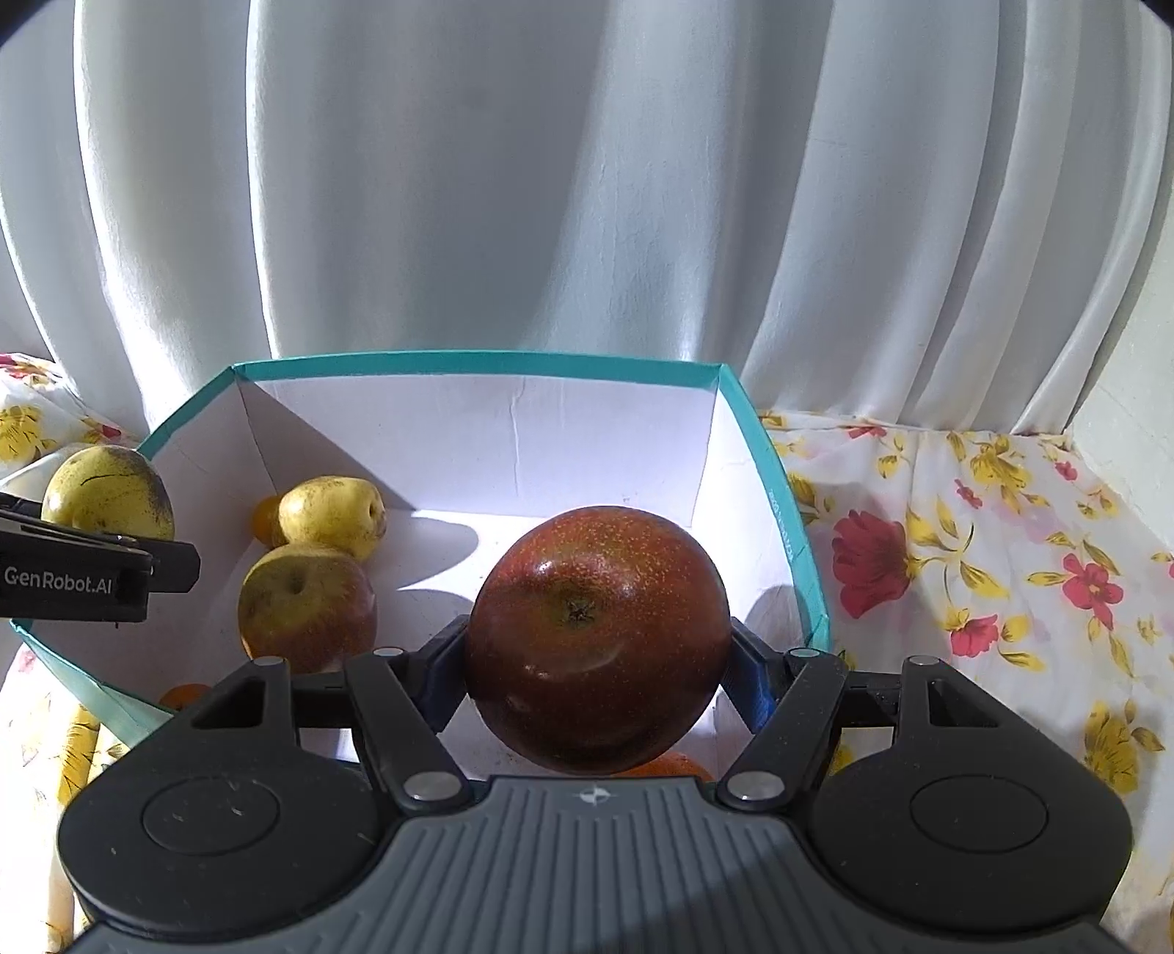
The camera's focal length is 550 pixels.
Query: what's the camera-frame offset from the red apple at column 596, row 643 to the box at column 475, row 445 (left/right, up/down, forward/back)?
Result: 66 millimeters left, 55 millimeters up and 199 millimeters forward
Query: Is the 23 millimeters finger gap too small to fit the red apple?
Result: yes
